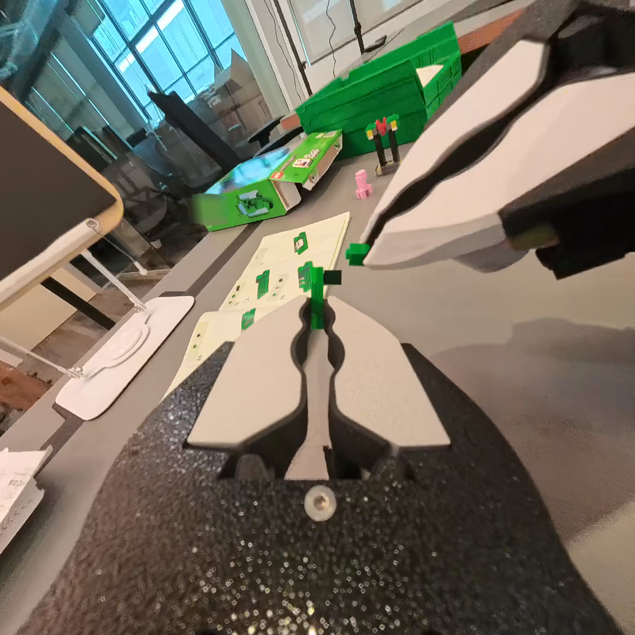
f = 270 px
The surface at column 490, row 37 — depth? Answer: Roughly 56.0 centimetres.
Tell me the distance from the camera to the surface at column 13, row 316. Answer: Roughly 263.9 centimetres.
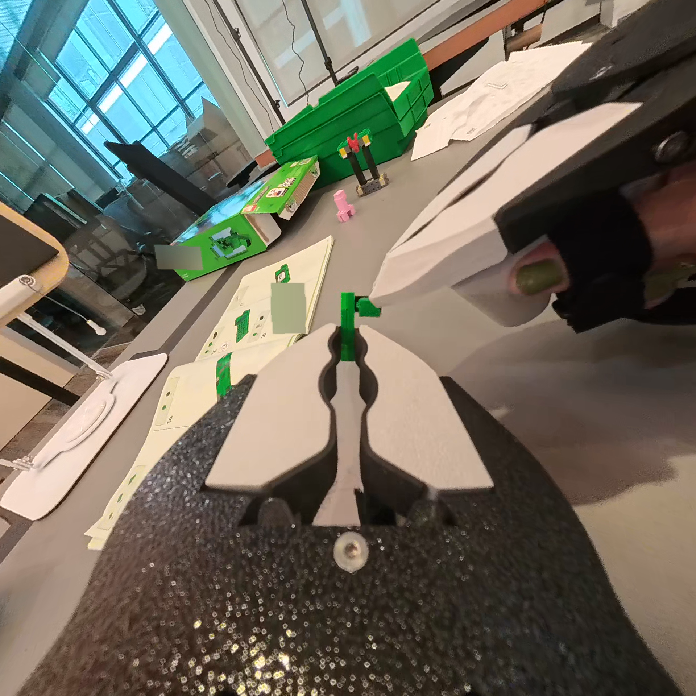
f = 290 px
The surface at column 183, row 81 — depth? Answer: Roughly 365.2 centimetres.
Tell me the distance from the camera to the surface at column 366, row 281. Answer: Roughly 31.6 centimetres.
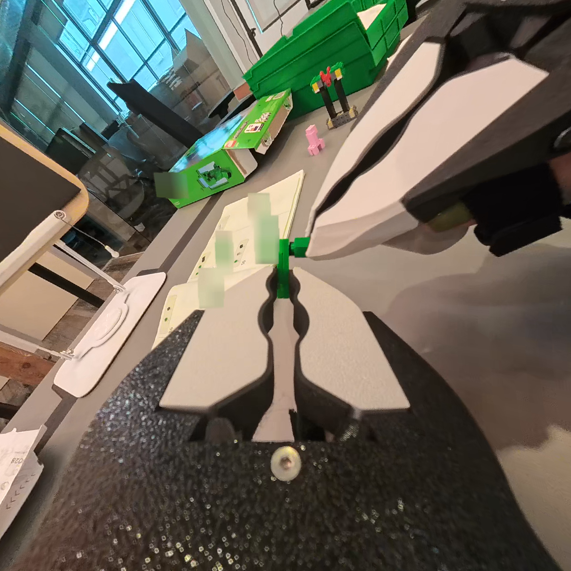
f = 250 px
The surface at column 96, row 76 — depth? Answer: Roughly 424.2 centimetres.
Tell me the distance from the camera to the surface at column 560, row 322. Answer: Roughly 14.2 centimetres.
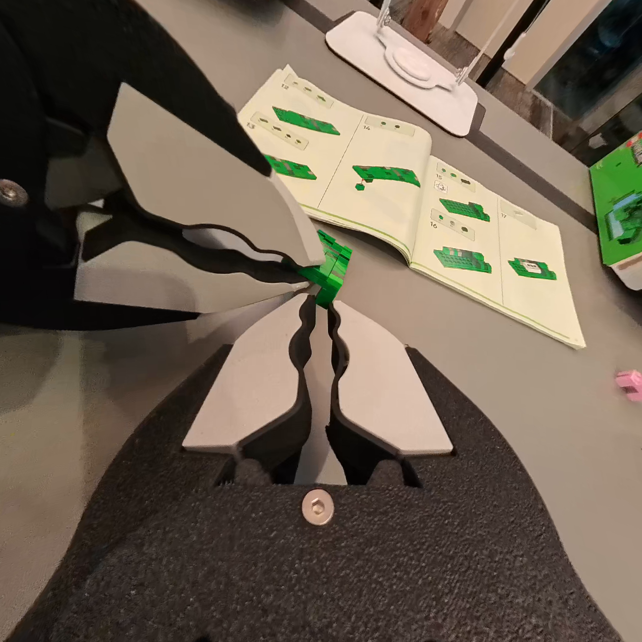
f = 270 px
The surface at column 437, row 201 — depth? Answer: Roughly 28.6 centimetres.
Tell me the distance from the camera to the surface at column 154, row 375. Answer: Roughly 14.5 centimetres.
